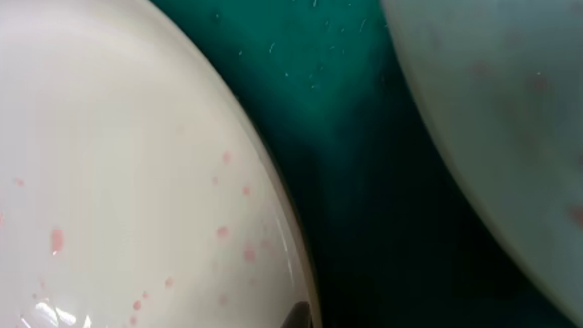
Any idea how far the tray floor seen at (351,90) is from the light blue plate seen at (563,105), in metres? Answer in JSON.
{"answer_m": 0.042}
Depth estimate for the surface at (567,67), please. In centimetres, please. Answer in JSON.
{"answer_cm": 6.9}
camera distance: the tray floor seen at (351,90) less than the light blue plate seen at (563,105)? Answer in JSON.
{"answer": false}
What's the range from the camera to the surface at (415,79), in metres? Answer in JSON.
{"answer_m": 0.085}
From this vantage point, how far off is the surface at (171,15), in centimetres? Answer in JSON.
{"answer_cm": 10.9}
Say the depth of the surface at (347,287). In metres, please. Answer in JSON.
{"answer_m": 0.099}
